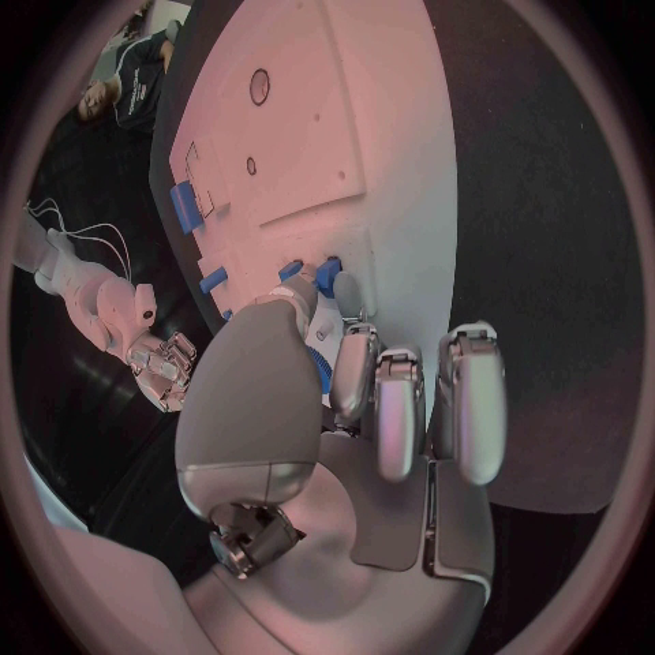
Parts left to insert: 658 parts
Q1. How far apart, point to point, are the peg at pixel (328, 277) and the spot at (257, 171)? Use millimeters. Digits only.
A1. 96

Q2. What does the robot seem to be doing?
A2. Handling a small blue part at a white panel

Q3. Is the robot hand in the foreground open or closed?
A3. Partly closed, thumb and finger pinching

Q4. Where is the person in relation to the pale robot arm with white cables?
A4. The person is in the background, above the pale robot arm in the picture.

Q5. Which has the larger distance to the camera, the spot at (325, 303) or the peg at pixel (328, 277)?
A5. spot at (325, 303)

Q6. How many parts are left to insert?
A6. 658 parts

